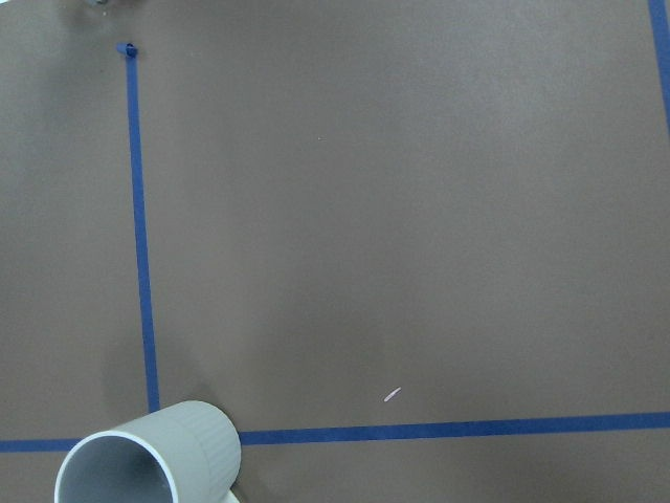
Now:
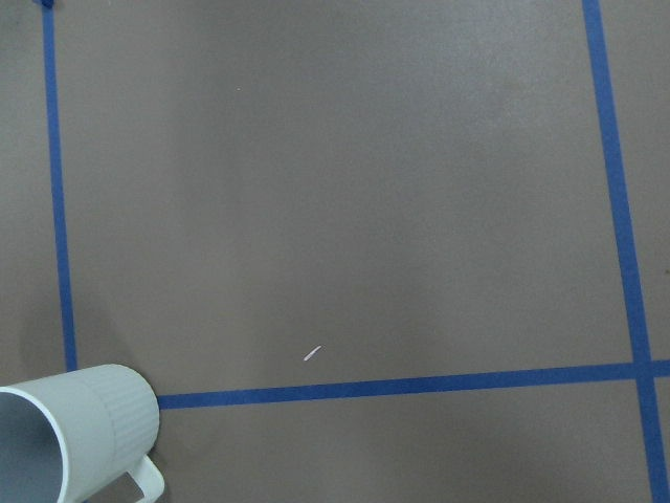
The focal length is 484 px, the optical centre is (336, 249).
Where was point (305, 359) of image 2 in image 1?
[385, 400]
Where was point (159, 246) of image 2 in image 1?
[241, 288]
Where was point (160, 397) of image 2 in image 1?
[241, 434]
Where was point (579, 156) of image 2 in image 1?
[653, 210]
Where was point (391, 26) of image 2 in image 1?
[467, 82]
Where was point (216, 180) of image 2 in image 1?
[296, 226]
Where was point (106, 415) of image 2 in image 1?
[202, 455]
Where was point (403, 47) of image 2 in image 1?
[480, 102]
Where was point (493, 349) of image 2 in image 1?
[571, 394]
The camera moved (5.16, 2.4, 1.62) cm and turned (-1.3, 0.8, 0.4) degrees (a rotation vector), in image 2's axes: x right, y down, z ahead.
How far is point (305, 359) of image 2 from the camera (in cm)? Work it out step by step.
Same point in image 1: (385, 400)
Lens distortion: small
Without the rotation = (385, 400) rotated by (1.3, -0.8, -0.4) degrees = (379, 388)
Disparity in x = 379 − 305 = 74 px
Pixels from centre = 379 − 336 = 43 px
Depth = (focal length × move right − pixels from centre × move ahead) ÷ disparity = (484 × 5.16 − 43 × 1.62) ÷ 74 = (2497.44 − 69.66) ÷ 74 = 2427.78 ÷ 74 = 32.8 cm
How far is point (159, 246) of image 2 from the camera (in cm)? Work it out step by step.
Same point in image 1: (241, 288)
Lens distortion: small
Without the rotation = (241, 288) rotated by (1.3, -0.8, -0.4) degrees = (234, 278)
Disparity in x = 234 − 159 = 75 px
Pixels from centre = 234 − 336 = -102 px
Depth = (focal length × move right − pixels from centre × move ahead) ÷ disparity = (484 × 5.16 − (-102) × 1.62) ÷ 75 = (2497.44 − (-165.24)) ÷ 75 = 2662.68 ÷ 75 = 35.5 cm
